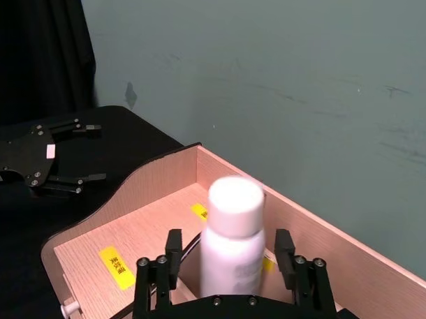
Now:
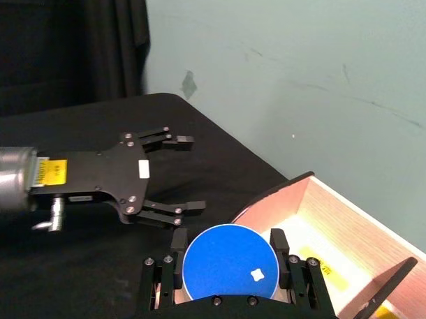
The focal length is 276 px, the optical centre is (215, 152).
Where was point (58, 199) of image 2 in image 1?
out of view
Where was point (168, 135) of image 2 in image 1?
[78, 125]
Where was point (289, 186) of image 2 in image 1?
[175, 153]
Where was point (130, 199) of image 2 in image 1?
[35, 175]
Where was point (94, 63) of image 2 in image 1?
[42, 83]
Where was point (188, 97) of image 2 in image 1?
[132, 106]
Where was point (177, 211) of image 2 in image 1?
[79, 182]
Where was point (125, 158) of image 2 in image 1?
[34, 144]
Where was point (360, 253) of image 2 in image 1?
hidden
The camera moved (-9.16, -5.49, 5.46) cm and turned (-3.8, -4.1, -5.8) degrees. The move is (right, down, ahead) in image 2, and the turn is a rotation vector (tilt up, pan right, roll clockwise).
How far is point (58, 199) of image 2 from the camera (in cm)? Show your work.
Same point in image 1: out of view, so can't triangulate
Depth by eye ≈ 23.1 cm
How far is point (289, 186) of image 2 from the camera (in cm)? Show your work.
Same point in image 1: (175, 153)
Lens distortion: small
With the camera's turn undone = (175, 153) rotated by (3.8, 4.1, 5.8) degrees = (196, 132)
Disparity in x = 196 - 289 = -93 px
Pixels from centre = 196 - 215 = -19 px
Depth = (focal length · move right - pixels from centre · move ahead) / disparity = (276 · (-9.16) - (-19) · 5.46) / (-93) = (-2528.16 - (-103.74)) / (-93) = -2424.42 / (-93) = 26.1 cm
